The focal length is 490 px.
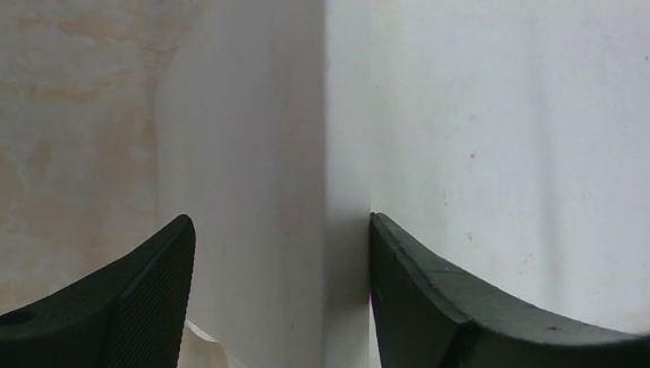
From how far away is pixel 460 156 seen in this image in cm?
21.4

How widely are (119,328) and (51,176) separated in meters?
0.299

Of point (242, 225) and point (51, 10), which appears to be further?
point (51, 10)

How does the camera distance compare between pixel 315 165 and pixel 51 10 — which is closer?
pixel 315 165

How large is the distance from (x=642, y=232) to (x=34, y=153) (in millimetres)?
364

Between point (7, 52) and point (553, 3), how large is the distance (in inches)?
13.39

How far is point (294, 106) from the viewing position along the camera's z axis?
151mm

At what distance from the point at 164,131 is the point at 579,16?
25.6cm

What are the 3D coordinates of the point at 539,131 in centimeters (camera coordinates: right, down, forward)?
(9.7, -2.4, 23.2)

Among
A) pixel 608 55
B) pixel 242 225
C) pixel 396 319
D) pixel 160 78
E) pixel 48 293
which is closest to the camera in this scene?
pixel 396 319

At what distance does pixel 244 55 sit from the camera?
18.9cm

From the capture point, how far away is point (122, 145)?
353 millimetres

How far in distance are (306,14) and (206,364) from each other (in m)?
0.303

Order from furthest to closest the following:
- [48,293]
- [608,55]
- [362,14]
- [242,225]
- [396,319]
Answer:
[48,293] → [608,55] → [242,225] → [362,14] → [396,319]

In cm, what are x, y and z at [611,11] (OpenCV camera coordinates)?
(14.3, -8.6, 25.5)

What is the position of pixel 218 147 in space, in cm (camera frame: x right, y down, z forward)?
(-4.9, -1.7, 21.9)

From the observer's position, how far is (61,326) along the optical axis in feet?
0.214

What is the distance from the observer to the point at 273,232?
16.5 centimetres

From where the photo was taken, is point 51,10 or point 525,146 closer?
point 525,146

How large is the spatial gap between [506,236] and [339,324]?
0.366 ft

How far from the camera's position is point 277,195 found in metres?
0.162

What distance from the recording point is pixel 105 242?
1.122 ft

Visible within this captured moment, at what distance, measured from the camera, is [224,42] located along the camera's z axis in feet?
0.703
